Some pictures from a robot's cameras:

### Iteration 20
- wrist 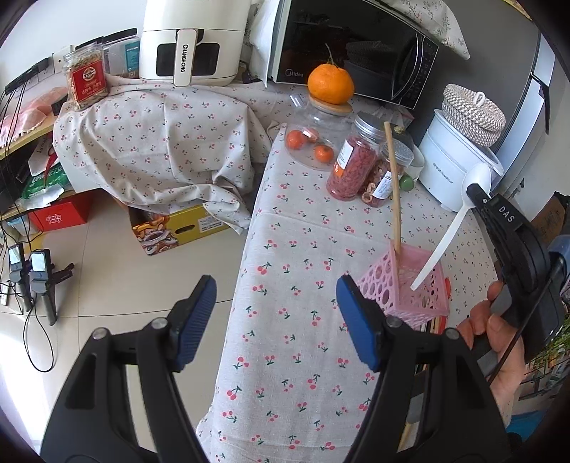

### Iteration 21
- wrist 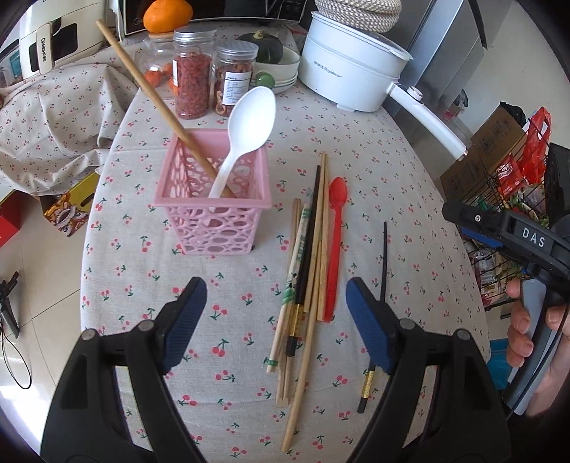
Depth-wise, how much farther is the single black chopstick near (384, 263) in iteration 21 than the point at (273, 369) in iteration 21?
3.4 inches


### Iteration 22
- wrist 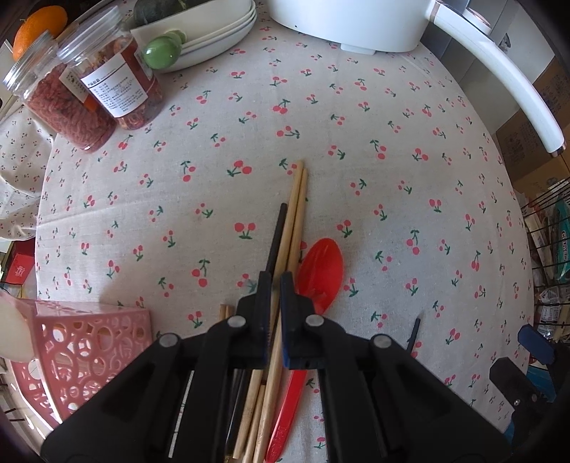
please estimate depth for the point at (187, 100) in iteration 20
14.6 inches

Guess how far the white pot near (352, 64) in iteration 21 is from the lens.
12.0 inches

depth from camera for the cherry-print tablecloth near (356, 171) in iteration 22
5.9 inches

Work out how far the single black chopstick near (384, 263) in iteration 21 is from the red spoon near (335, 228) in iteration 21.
3.2 inches

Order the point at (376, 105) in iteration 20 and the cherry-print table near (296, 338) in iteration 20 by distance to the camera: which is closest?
The cherry-print table near (296, 338) in iteration 20

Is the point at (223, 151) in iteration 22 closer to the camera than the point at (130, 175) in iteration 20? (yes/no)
Yes

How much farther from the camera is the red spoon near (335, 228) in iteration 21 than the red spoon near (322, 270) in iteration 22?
5.0 inches

